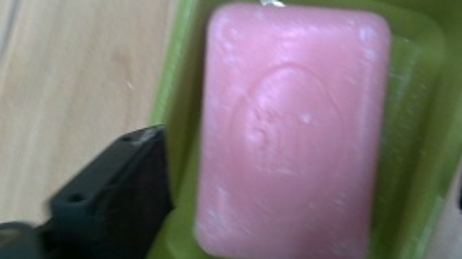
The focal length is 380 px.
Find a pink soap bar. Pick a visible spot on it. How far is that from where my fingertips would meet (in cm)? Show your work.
Where the fingertips would meet: pixel (310, 148), depth: about 11.2 cm
Pink soap bar: pixel (298, 57), depth: about 10.0 cm
Ahead = object depth - fingertip depth = 10.0 - 11.2 = -1.2 cm
Right of the fingertips: about -0.4 cm
Down from the fingertips: about -2.4 cm
Distance = sqrt(ahead^2 + right^2 + down^2) = sqrt((-1.2)^2 + (-0.4)^2 + (-2.4)^2) = 2.7 cm
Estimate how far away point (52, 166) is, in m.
0.160
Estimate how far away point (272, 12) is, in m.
0.101
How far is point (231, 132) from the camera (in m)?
0.105
